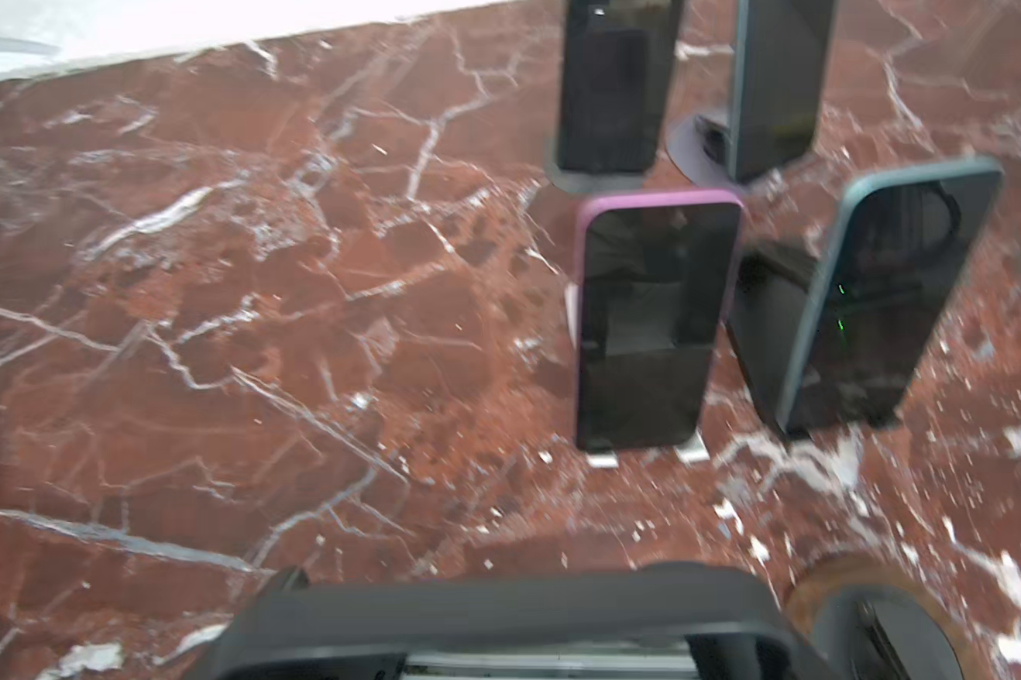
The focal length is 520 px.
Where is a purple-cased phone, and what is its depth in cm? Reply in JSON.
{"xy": [652, 323], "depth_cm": 24.9}
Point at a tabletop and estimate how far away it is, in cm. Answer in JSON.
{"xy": [178, 290], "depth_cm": 38.0}
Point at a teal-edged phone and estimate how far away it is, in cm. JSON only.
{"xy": [885, 300], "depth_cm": 25.0}
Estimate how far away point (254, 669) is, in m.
0.07
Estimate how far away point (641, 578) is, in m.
0.06
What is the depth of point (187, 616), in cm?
28.8
